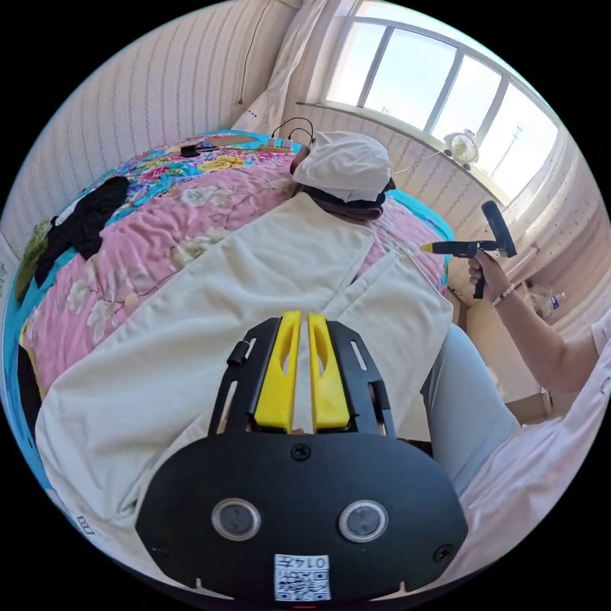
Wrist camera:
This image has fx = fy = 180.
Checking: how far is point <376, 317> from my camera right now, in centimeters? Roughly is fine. 35
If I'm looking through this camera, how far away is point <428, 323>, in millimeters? 388
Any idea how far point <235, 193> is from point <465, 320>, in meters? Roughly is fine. 2.12
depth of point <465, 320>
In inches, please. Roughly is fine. 55
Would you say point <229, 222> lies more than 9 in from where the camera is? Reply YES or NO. YES
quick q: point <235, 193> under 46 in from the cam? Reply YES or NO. YES
